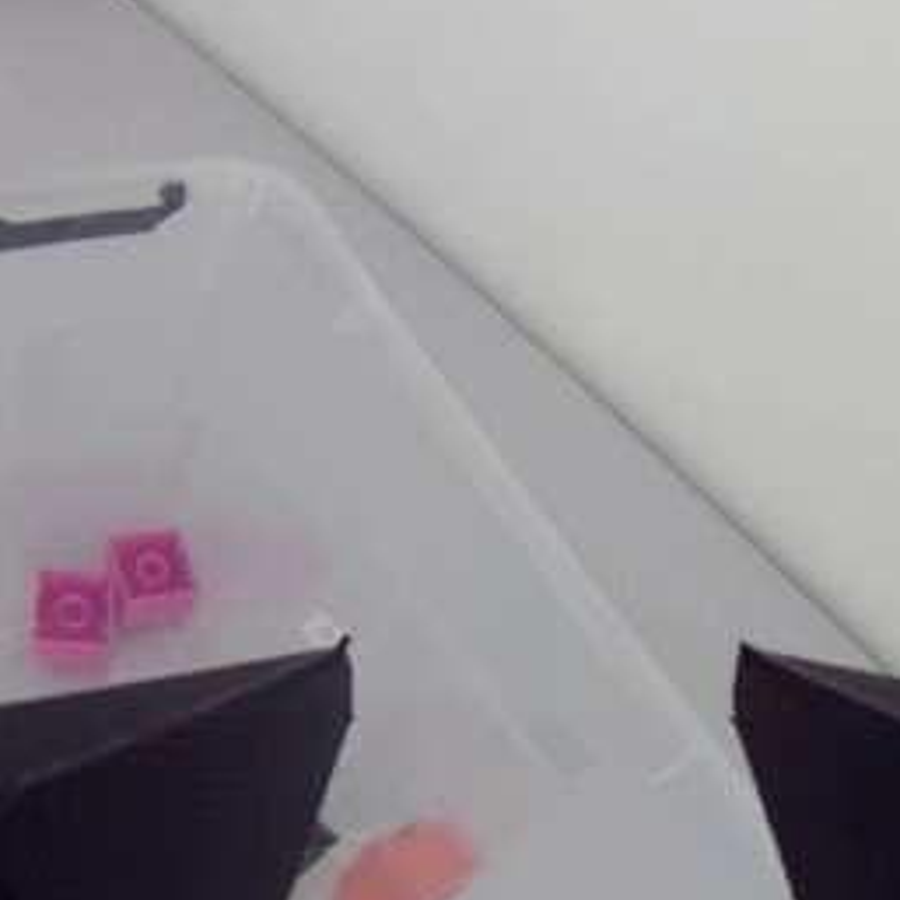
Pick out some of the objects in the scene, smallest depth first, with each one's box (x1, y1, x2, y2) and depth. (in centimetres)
- pink toy block: [32, 567, 112, 665], 25.8 cm
- pink toy block: [105, 529, 196, 627], 28.9 cm

